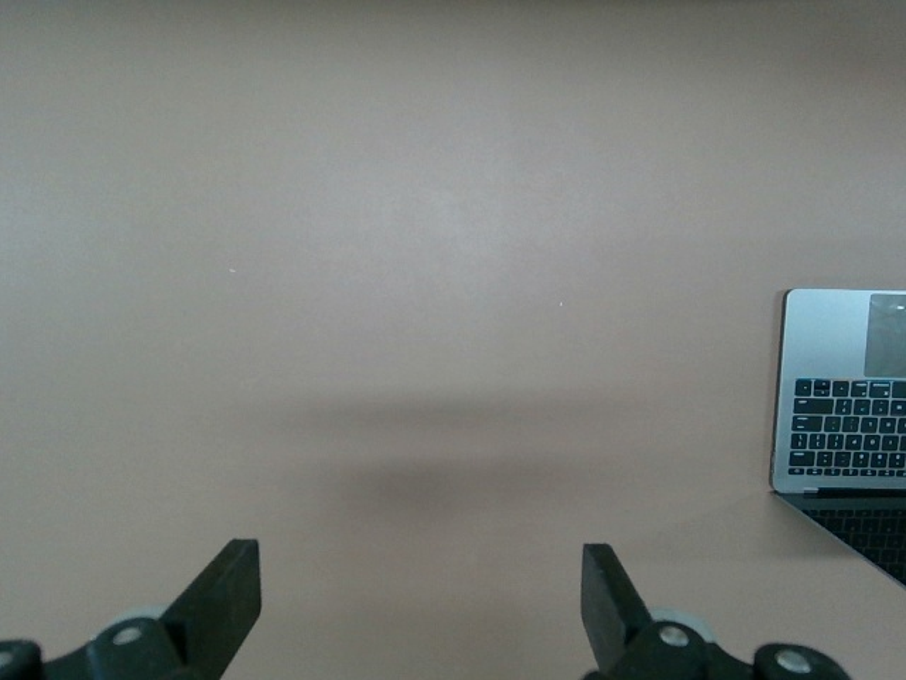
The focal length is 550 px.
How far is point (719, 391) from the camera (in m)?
0.56
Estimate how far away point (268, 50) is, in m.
0.53
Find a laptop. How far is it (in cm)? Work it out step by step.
Pixel: (838, 461)
Edge pixels: (838, 289), (838, 537)
Size in the image = 537 − 289 = 248 px
True size ≈ 23.9 cm
Depth = focal length × true size / size in the image = 550 × 23.9 / 248 = 53.0 cm
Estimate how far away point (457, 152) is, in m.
0.54
